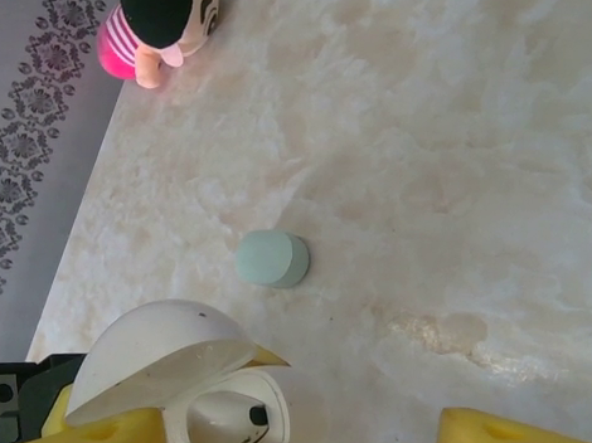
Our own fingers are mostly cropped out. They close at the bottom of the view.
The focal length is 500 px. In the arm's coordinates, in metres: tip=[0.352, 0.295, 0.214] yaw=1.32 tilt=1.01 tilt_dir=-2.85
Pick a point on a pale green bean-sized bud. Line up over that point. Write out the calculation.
Pale green bean-sized bud: pixel (272, 258)
Where the gripper would land: (302, 432)
Error right in the image ≈ -0.166 m
Error up in the image ≈ 0.117 m
Image right, in the arm's axes = (cos(yaw), sin(yaw)) = (cos(1.32), sin(1.32)) = (0.248, 0.969)
Image up, in the arm's axes = (-sin(yaw), cos(yaw)) = (-0.969, 0.248)
Move = error right * image right + error up * image up = -0.166 * (0.248, 0.969) + 0.117 * (-0.969, 0.248) = (-0.155, -0.132) m
New position = tip + move = (0.352, 0.295) + (-0.155, -0.132) = (0.197, 0.163) m
Distance to move = sqrt((-0.155)^2 + (-0.132)^2) = 0.204 m
Lined up to begin with (within 0.02 m)? 0.204 >= 0.02, so no
